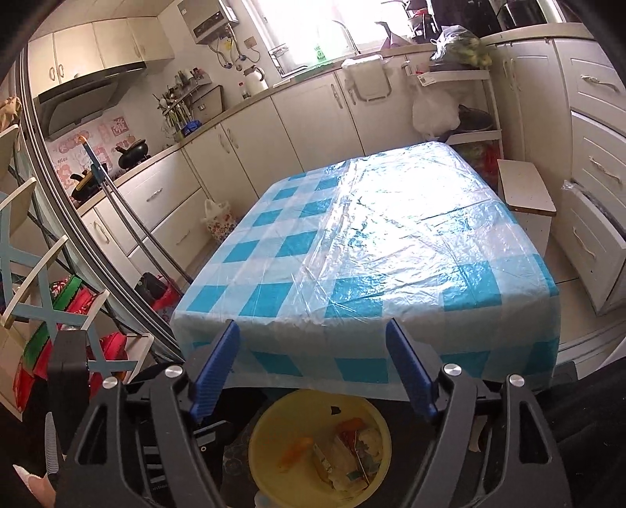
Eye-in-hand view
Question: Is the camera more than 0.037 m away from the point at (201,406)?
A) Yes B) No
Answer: A) Yes

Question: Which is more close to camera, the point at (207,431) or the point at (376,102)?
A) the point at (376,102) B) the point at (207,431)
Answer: B) the point at (207,431)

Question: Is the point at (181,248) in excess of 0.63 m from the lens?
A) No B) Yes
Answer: B) Yes

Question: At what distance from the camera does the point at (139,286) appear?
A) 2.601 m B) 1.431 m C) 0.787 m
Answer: C) 0.787 m

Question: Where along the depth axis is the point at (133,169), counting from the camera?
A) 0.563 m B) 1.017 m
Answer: B) 1.017 m

